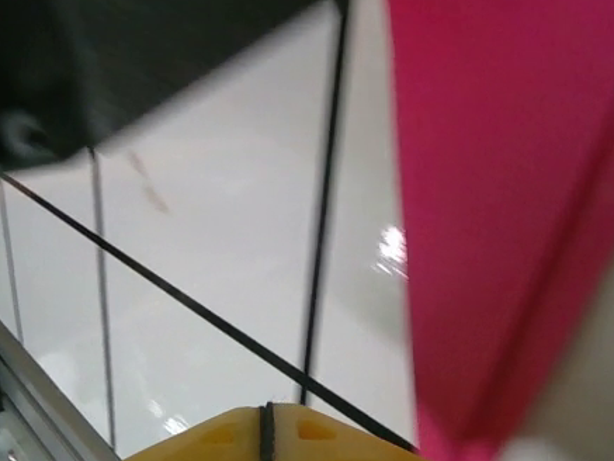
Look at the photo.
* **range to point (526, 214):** 0.089 metres.
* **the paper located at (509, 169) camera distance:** 0.089 metres.
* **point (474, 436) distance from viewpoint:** 0.105 metres.
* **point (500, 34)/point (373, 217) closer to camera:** Point (500, 34).
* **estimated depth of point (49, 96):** 0.064 metres.
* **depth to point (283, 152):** 0.122 metres.
